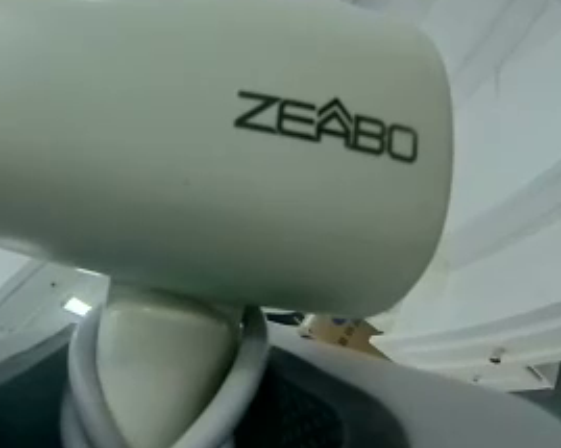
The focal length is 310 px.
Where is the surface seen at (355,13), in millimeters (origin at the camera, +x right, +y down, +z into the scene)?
(23, -53, 75)

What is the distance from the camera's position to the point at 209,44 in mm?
59

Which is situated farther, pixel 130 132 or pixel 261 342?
pixel 261 342

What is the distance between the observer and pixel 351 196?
0.073 meters

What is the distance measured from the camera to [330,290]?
0.087 meters

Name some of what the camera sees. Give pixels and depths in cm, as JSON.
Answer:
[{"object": "cream hair dryer", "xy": [163, 146], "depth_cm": 5.9}]

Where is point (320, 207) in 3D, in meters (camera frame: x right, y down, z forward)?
(0.009, -0.004, 0.072)

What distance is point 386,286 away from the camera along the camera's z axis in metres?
0.090

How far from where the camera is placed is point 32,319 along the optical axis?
293.1cm

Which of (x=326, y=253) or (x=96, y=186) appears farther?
(x=326, y=253)

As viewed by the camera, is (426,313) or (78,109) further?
(426,313)

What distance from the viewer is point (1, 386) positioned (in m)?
0.050

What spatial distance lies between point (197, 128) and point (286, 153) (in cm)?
1.9

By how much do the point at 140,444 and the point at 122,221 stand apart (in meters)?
0.067

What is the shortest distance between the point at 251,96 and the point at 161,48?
0.022m

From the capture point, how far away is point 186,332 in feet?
0.279

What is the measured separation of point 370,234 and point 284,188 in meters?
0.024

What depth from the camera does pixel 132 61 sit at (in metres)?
0.054
